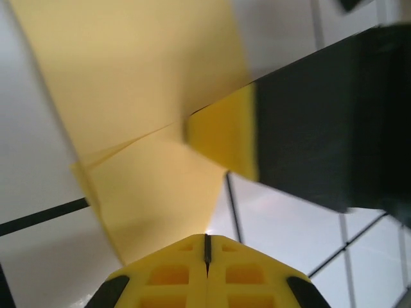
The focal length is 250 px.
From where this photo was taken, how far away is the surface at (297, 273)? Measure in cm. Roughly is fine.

7 cm

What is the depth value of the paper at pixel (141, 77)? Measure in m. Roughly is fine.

0.11 m

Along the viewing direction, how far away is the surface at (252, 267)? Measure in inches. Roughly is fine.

3 in

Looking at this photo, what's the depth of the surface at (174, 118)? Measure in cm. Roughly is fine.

12 cm

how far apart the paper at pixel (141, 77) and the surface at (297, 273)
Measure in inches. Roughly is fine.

4 in

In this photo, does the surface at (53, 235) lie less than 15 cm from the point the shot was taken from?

yes

